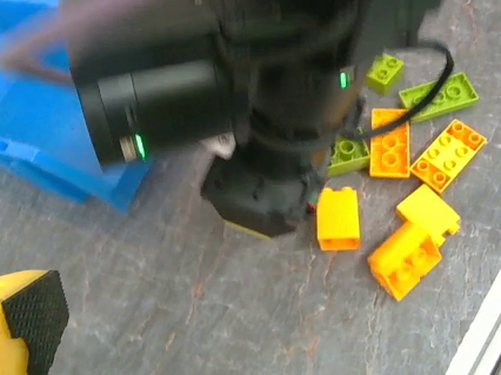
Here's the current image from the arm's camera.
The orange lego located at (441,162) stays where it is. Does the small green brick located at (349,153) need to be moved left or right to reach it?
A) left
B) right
B) right

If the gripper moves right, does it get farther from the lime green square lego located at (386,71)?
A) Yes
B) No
B) No

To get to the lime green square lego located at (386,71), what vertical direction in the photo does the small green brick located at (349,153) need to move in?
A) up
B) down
A) up

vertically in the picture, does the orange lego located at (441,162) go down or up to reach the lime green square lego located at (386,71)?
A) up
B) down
A) up

